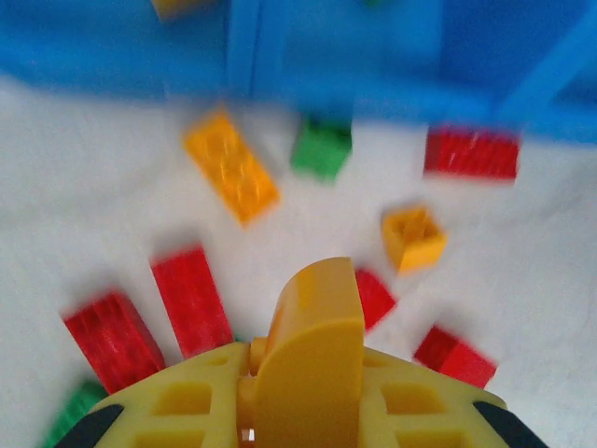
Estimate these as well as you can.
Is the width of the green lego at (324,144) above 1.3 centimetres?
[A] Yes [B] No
[A]
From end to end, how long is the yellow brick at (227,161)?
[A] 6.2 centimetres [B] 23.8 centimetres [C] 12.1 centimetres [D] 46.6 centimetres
[A]
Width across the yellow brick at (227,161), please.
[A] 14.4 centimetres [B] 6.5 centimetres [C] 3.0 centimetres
[C]
